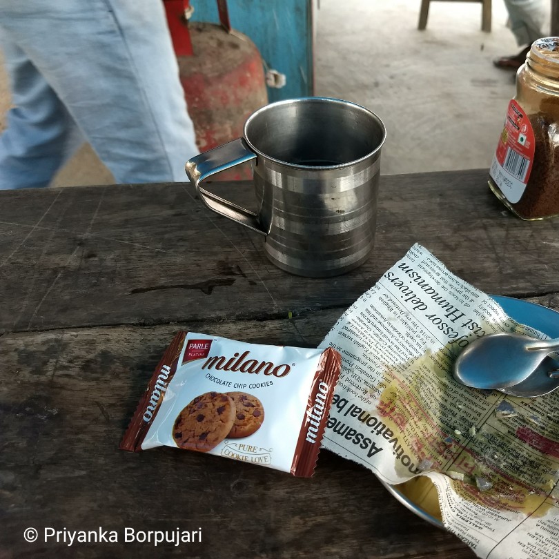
End to end, the cookie packet spans about 10 centimeters.
From the camera's viewpoint, the closer of the metal spoon at pixel (533,351) and the glass coffee jar is the metal spoon.
In this image, the depth of the steel mug is roughly 42 centimeters.
